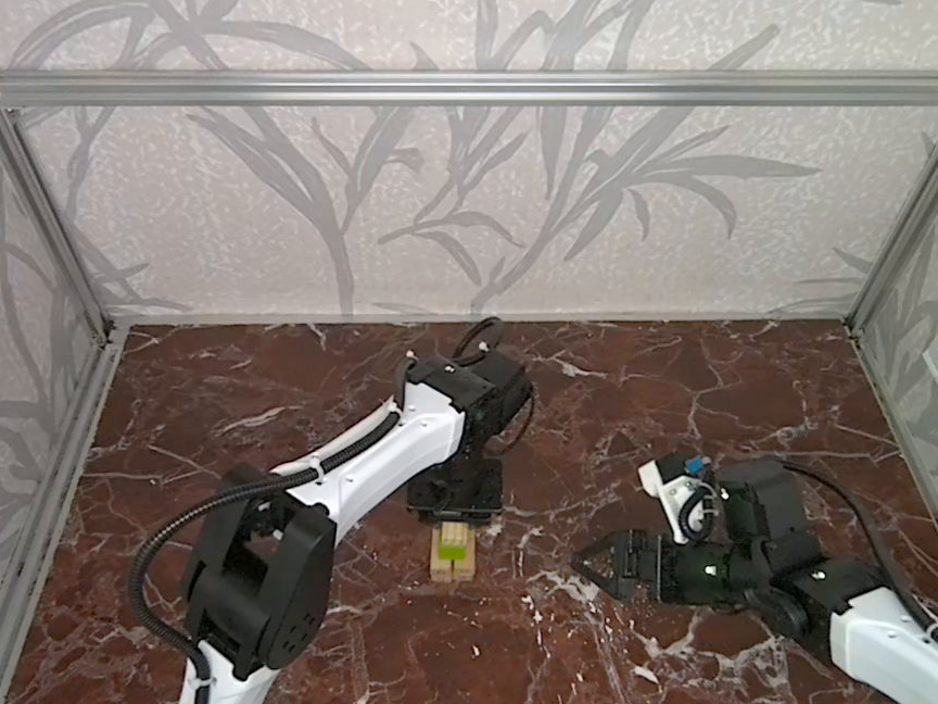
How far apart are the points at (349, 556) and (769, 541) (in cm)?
51.3
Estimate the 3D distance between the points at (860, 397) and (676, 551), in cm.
57.0
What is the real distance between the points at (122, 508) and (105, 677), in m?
0.22
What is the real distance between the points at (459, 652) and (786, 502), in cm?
41.4
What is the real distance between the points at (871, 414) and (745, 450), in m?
0.21
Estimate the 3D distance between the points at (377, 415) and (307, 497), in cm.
11.5
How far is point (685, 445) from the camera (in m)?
1.10
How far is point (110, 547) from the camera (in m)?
0.99
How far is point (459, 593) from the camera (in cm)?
95.5
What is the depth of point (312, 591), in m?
0.54
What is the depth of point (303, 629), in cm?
57.7
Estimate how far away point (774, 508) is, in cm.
66.5
